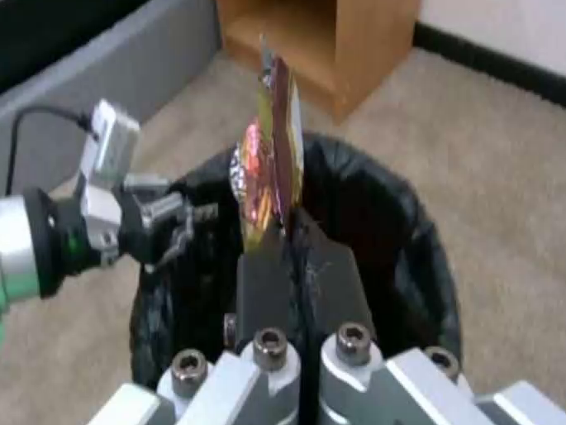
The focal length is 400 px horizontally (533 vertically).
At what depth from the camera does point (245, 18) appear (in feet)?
3.646

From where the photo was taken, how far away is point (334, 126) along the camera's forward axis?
0.944 metres

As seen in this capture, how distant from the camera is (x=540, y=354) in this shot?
0.629 meters

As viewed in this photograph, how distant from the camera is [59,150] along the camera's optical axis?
86.7 cm

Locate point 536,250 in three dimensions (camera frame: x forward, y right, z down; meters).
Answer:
(0.730, 0.439, 0.052)

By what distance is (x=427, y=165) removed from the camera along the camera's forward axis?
2.817ft

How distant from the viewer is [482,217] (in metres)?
0.776

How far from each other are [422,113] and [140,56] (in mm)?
663

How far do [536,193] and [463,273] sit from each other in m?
0.218

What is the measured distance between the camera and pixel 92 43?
0.869 metres

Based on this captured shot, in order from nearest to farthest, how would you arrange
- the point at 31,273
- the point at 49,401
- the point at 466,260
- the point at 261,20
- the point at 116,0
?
the point at 31,273 → the point at 49,401 → the point at 466,260 → the point at 116,0 → the point at 261,20

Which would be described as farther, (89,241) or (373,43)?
(373,43)

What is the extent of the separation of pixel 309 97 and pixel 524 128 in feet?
1.518

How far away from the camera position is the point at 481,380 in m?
0.608

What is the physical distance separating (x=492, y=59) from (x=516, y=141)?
0.189m

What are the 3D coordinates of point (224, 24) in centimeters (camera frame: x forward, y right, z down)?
(108.6, -16.1, -37.9)

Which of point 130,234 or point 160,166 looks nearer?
point 130,234
